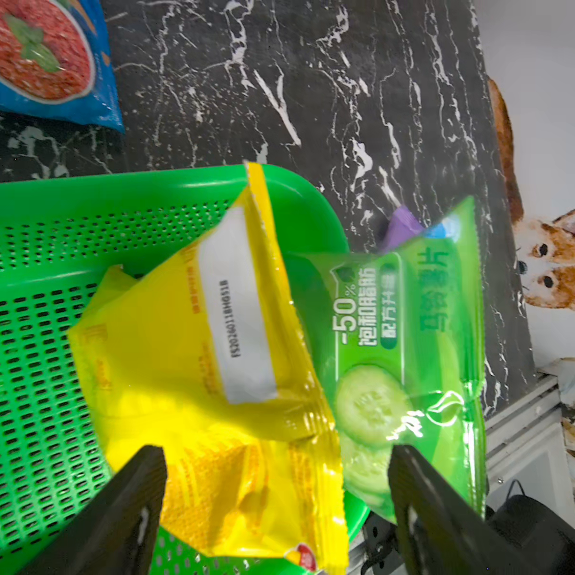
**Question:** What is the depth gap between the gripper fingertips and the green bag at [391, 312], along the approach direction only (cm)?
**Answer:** Approximately 7.2 centimeters

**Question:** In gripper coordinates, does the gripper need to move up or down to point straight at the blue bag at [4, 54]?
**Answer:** Up

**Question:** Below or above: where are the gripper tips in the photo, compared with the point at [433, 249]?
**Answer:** Below

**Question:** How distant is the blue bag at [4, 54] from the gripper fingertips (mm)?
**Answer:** Approximately 270 millimeters

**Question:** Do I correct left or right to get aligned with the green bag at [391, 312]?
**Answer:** Right

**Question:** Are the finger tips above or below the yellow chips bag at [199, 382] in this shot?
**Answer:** Below

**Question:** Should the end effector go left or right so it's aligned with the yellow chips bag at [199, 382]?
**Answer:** Left

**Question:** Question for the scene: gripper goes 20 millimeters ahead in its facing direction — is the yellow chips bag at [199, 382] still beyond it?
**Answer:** Yep

